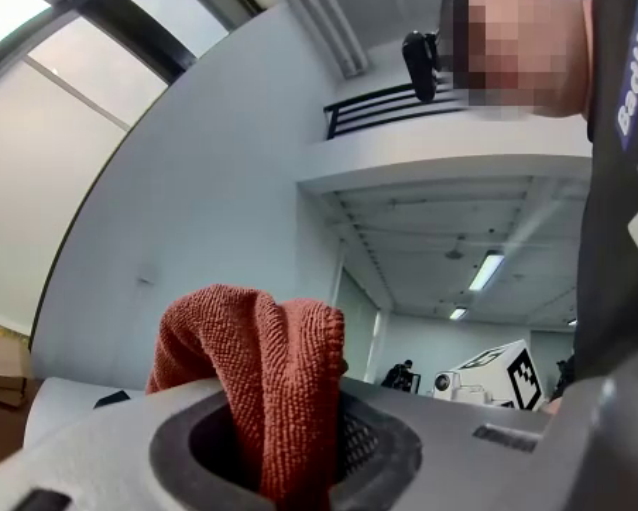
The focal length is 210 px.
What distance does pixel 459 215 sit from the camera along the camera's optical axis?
1.997m

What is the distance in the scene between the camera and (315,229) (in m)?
2.028

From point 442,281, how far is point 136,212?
13.299ft

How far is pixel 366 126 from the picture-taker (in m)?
1.905

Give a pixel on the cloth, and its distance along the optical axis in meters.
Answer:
[257,379], 0.070 meters

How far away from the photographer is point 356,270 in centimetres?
337.5

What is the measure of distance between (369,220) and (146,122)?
2255 millimetres

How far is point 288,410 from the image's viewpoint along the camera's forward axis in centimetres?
6.4

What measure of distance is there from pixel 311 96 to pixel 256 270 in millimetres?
1914

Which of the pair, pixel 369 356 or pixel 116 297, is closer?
pixel 116 297

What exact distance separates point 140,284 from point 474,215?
263.6 centimetres

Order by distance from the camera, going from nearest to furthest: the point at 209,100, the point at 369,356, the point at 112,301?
the point at 112,301 → the point at 209,100 → the point at 369,356

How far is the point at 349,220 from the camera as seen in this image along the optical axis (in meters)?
2.468

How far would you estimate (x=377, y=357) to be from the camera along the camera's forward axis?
16.804 ft

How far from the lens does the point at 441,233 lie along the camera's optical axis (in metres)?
2.349

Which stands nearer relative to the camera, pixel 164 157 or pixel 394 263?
pixel 164 157

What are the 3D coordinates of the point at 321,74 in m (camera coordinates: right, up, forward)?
(0.112, 2.216, 2.198)

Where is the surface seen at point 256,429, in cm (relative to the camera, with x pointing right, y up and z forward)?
(-2.1, -6.6, 6.3)
